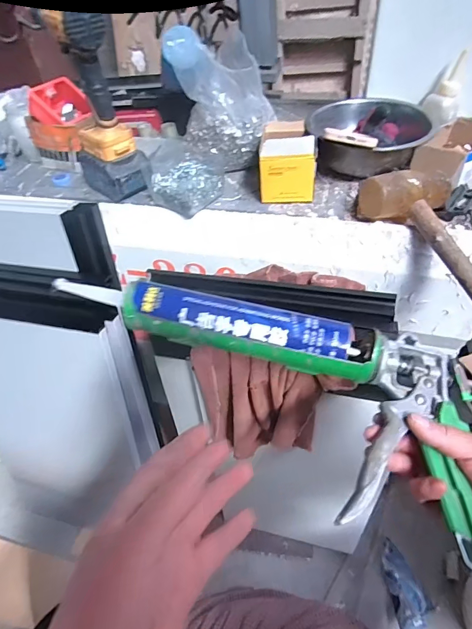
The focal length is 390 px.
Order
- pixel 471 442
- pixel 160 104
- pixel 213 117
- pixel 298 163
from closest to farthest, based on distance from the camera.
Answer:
1. pixel 471 442
2. pixel 298 163
3. pixel 213 117
4. pixel 160 104

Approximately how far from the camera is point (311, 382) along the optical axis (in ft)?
1.691

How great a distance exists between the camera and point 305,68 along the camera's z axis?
7.620 feet

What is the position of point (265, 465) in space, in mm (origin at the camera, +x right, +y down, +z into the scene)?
(80, 408, 1052)

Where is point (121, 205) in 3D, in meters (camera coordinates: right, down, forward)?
(-0.190, -0.181, 0.646)

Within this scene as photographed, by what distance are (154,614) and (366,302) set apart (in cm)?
45.3

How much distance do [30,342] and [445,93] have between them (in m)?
0.893

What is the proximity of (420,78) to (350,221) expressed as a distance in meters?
0.306

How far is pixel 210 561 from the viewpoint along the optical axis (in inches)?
9.94

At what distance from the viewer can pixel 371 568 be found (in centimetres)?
92.8

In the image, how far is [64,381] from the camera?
0.869 meters

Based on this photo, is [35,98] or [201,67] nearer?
[201,67]

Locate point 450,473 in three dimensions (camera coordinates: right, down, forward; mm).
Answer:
(178, 132, 323)

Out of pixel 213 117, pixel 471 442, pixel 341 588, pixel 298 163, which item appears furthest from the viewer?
pixel 341 588

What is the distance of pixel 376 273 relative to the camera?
1.917ft

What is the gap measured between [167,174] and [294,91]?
2.141m

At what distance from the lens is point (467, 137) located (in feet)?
2.079

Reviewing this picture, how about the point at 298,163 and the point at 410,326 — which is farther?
the point at 410,326

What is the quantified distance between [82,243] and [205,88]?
31.9 cm

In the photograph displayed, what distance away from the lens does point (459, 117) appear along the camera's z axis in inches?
24.81

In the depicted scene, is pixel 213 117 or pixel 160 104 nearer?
pixel 213 117

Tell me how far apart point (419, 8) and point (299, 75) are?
2009 millimetres

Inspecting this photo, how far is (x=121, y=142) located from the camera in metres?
0.607
